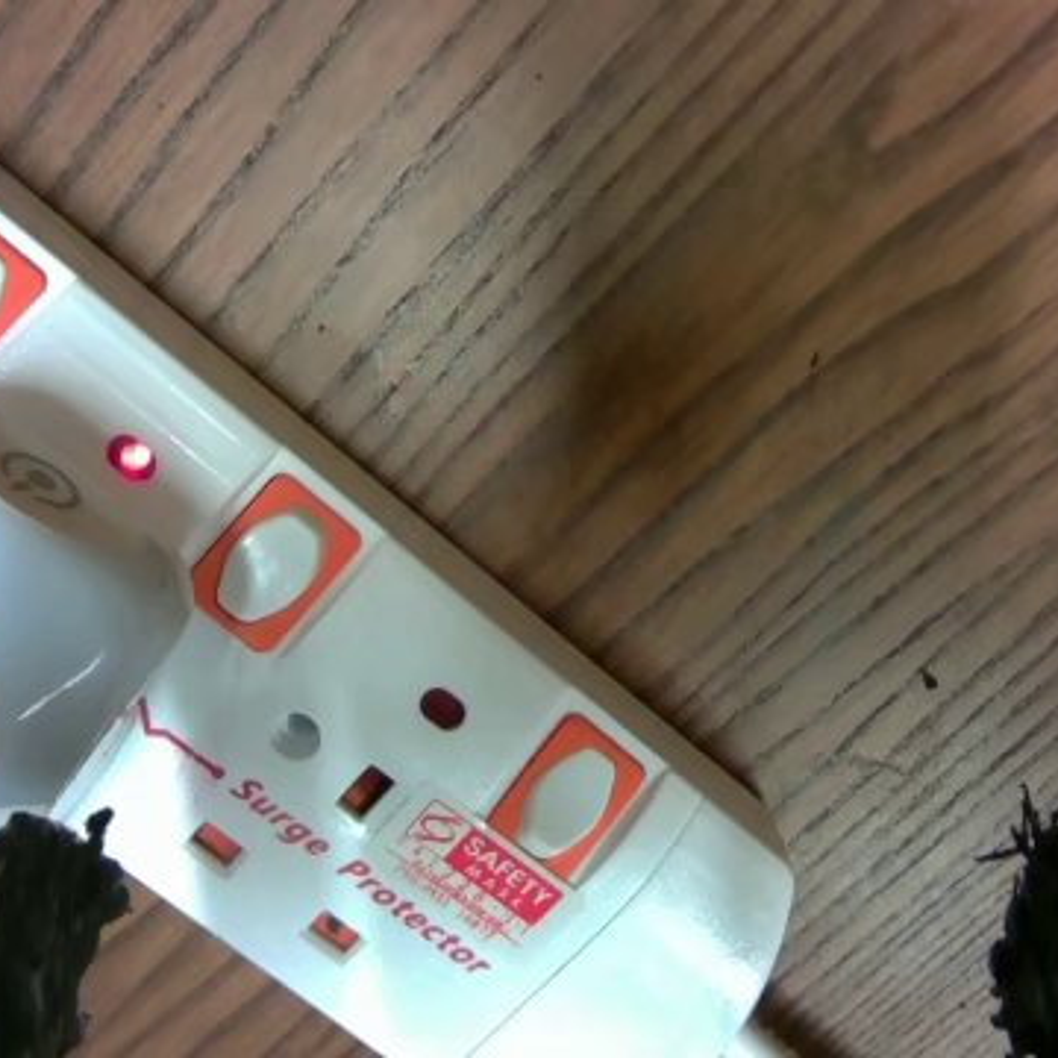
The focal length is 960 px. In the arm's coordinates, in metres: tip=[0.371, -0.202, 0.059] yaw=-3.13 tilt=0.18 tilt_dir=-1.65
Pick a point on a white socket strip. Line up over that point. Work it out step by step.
White socket strip: pixel (415, 809)
Spot straight below the gripper: (557, 682)
Gap right in the image ≈ -0.021 m
Gap up in the image ≈ -0.018 m
Image right, in the arm's axes = (cos(yaw), sin(yaw)) = (cos(-3.13), sin(-3.13)) = (-1.000, -0.012)
Image up, in the arm's axes = (-sin(yaw), cos(yaw)) = (0.012, -1.000)
Move = gap right × image right + gap up × image up = -0.021 × (-1.000, -0.012) + (-0.018) × (0.012, -1.000) = (0.021, 0.018) m
Goal = tip + move = (0.371, -0.202) + (0.021, 0.018) = (0.392, -0.184) m
Length of the move = √(0.021² + 0.018²) = 0.028 m
Lined up already (within 0.02 m)? 0.028 ≥ 0.02, so no
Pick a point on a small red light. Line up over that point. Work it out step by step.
Small red light: pixel (130, 454)
Spot straight below the gripper: (557, 682)
Gap right in the image ≈ -0.058 m
Gap up in the image ≈ 0.035 m
Image right, in the arm's axes = (cos(yaw), sin(yaw)) = (cos(-3.13), sin(-3.13)) = (-1.000, -0.012)
Image up, in the arm's axes = (-sin(yaw), cos(yaw)) = (0.012, -1.000)
Move = gap right × image right + gap up × image up = -0.058 × (-1.000, -0.012) + 0.035 × (0.012, -1.000) = (0.058, -0.034) m
Goal = tip + move = (0.371, -0.202) + (0.058, -0.034) = (0.429, -0.236) m
Length of the move = √(0.058² + (-0.034)²) = 0.067 m
Lined up already (within 0.02 m)? 0.067 ≥ 0.02, so no
